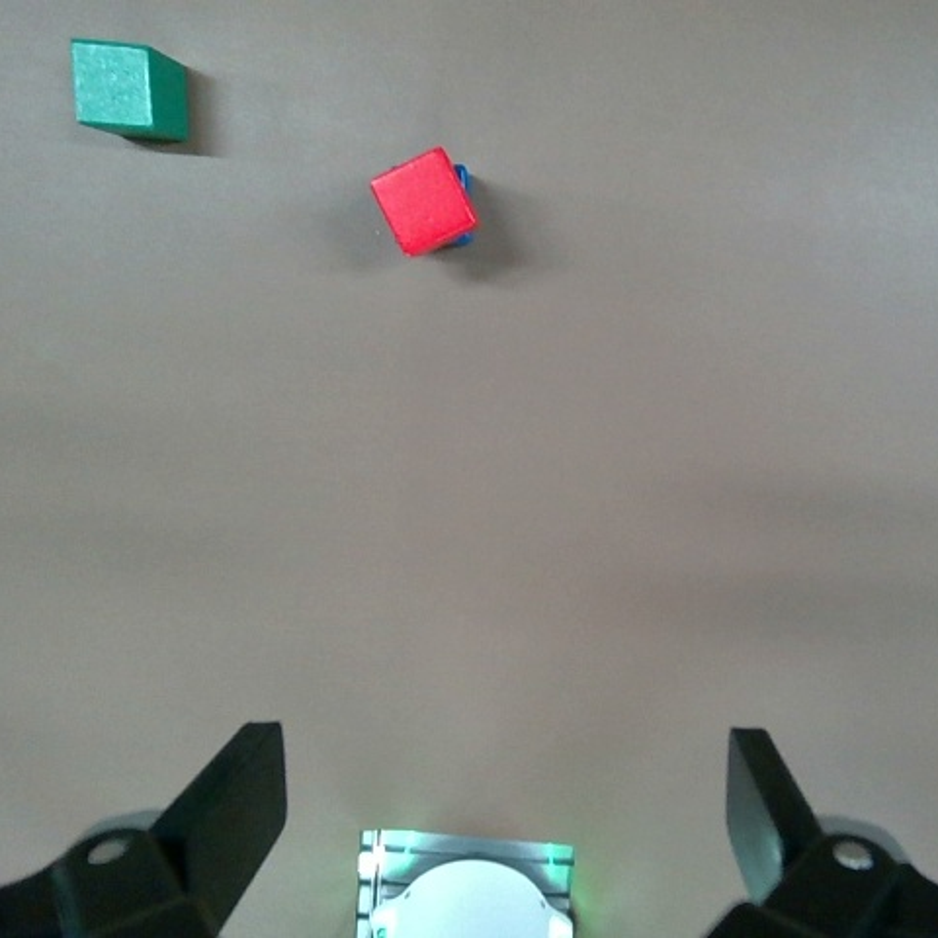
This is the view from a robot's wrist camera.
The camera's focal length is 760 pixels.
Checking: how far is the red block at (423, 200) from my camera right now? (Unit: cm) Roughly 45.2 centimetres
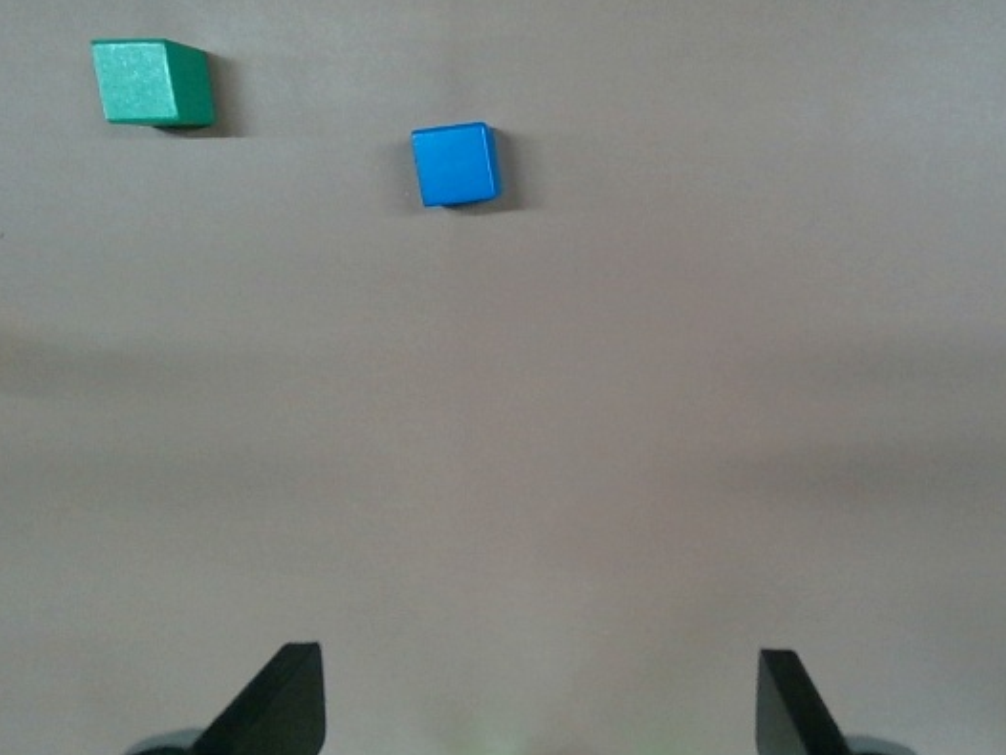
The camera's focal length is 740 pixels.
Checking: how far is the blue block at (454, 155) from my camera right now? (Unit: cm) Roughly 48.9 centimetres
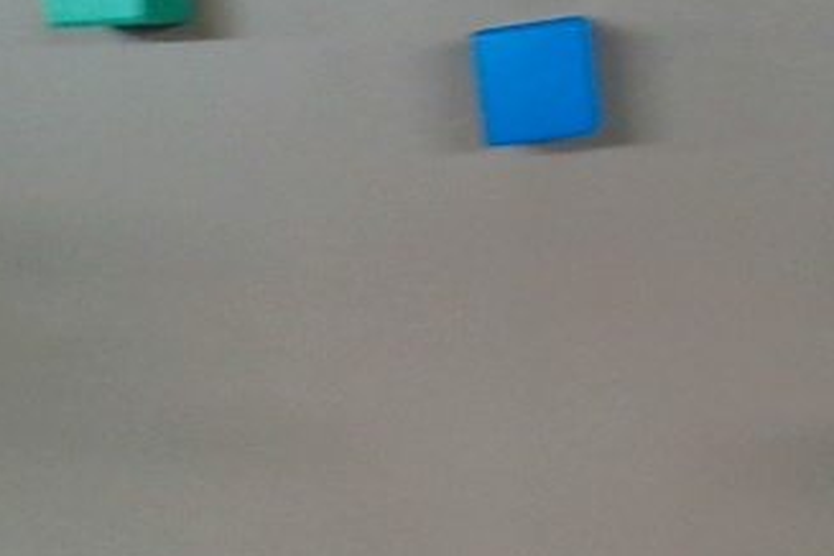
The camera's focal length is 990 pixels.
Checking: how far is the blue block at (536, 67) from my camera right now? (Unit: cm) Roughly 42.7 centimetres
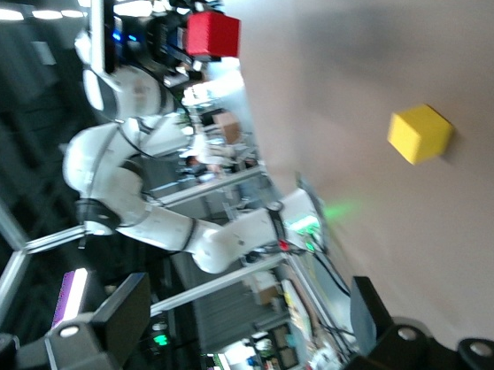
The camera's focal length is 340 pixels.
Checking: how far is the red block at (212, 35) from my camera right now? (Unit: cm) Roughly 42.5 centimetres
